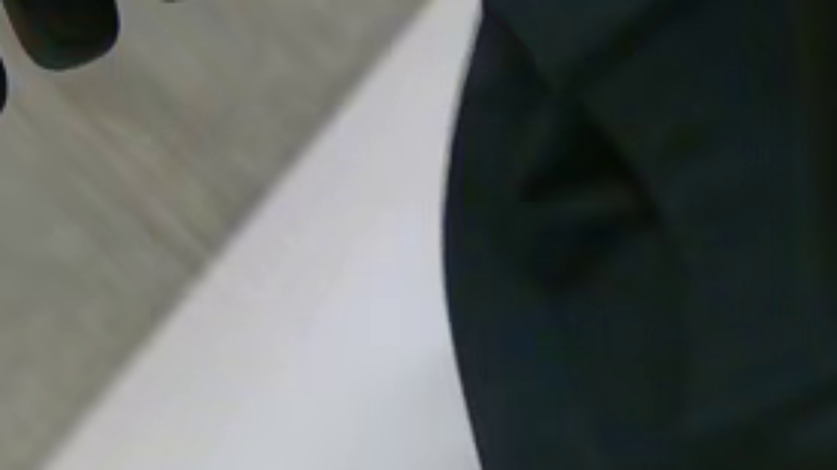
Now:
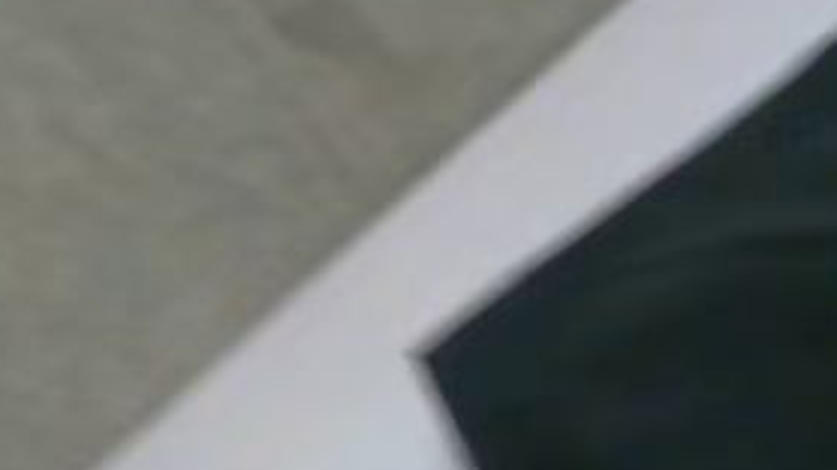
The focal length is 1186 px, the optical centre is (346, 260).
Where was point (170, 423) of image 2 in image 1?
out of view
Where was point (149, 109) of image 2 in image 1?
out of view
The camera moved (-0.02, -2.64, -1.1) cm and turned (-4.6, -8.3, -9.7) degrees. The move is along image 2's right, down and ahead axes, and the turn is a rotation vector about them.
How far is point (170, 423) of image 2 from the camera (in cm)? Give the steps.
Match in image 1: out of view, so can't triangulate
Estimated depth ≈ 62.0 cm
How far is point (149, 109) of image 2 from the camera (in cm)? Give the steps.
Match in image 1: out of view, so can't triangulate
Estimated depth ≈ 61.4 cm
